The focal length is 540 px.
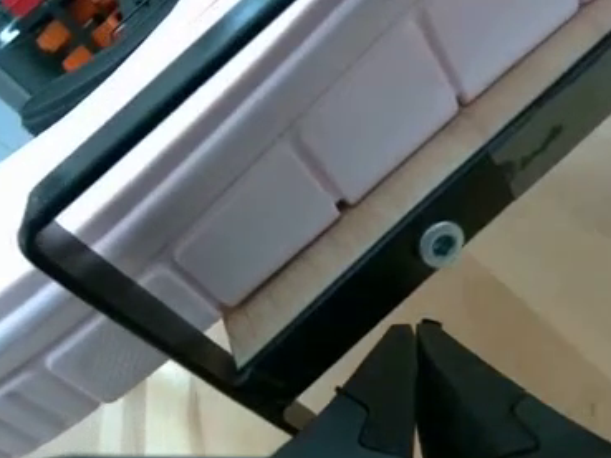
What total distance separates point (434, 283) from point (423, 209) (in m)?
0.195

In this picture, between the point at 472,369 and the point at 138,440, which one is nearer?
the point at 472,369

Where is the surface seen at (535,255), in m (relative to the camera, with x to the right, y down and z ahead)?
(0.111, 0.013, 0.249)

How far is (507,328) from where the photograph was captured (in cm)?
23.1

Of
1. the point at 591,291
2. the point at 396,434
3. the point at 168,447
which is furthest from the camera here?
the point at 168,447

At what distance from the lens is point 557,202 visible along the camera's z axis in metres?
0.264

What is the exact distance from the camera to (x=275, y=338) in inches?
3.99

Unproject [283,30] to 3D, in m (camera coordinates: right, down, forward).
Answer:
(-0.003, -0.032, 0.088)

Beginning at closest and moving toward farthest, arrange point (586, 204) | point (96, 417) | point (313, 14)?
point (313, 14)
point (586, 204)
point (96, 417)

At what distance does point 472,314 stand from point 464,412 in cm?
19.5

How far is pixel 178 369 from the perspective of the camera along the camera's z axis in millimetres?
400

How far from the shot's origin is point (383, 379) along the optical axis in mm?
76

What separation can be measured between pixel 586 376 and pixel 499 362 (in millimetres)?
39

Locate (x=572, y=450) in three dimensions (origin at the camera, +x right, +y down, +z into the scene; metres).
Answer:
(0.029, 0.024, 0.055)

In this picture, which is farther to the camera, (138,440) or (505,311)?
(138,440)

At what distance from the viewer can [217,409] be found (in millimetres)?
334

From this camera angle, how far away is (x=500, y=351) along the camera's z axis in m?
0.226

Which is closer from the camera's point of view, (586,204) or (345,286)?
(345,286)

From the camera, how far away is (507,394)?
0.069 meters

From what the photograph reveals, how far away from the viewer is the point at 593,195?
0.251 metres

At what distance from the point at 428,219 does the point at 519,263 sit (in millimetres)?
176

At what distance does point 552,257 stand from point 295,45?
7.80 inches

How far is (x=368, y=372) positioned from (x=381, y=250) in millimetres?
27
